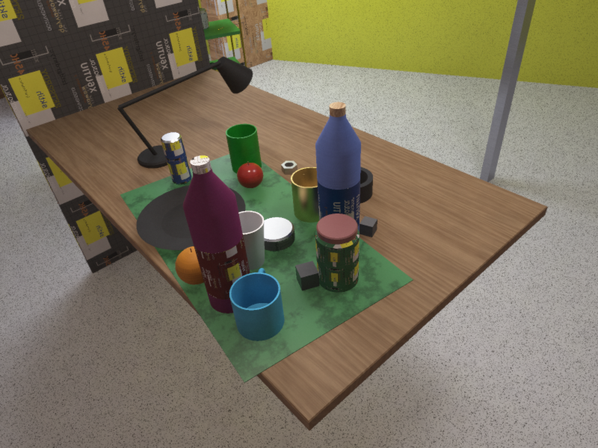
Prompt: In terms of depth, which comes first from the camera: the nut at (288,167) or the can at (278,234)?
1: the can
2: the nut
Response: 1

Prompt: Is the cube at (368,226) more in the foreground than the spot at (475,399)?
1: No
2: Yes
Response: 2

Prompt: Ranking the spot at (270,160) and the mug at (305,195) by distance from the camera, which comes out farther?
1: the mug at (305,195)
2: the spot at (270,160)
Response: 2

